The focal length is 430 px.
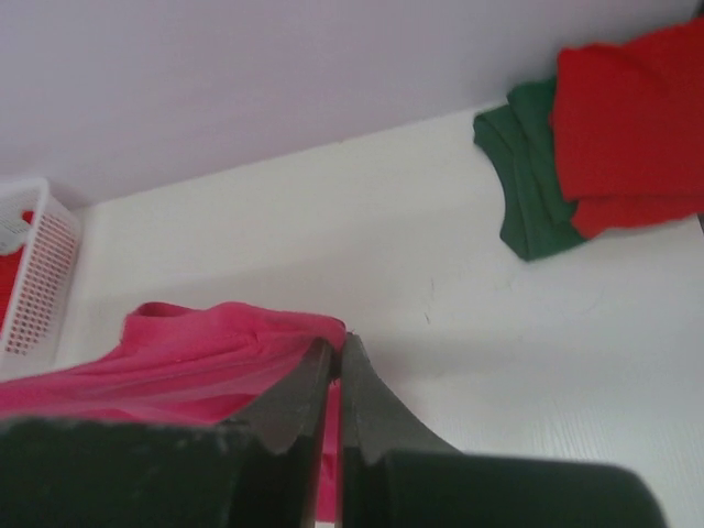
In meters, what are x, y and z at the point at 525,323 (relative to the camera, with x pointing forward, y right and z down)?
(0.467, 0.188, 0.059)

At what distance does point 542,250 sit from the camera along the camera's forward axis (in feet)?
1.548

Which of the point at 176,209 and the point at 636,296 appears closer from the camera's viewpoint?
the point at 636,296

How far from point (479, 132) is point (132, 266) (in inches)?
23.46

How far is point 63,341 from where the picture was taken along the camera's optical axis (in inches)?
28.32

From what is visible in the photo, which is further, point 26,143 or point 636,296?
point 26,143

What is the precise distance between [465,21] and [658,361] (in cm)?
41.1

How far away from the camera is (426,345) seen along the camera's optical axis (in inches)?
19.69

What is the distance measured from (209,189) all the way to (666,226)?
634 mm

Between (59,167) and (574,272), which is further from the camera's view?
(59,167)

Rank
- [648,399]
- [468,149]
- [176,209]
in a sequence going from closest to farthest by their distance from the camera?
[648,399] < [468,149] < [176,209]

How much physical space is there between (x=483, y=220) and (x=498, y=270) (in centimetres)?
6.6

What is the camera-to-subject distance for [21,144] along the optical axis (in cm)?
61.1

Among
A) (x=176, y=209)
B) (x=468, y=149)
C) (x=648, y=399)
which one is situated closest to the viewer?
(x=648, y=399)

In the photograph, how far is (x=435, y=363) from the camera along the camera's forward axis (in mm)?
490

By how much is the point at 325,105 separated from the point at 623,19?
36.7 centimetres

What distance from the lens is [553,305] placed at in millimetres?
462

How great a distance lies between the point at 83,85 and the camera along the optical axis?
0.517 m

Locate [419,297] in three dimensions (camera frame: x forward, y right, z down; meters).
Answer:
(0.521, 0.080, 0.034)

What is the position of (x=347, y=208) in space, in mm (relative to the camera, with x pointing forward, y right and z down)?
(600, -9, -85)

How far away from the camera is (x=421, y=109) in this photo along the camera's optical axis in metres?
0.593

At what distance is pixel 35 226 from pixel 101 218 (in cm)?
12.1

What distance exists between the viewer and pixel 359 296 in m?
0.552
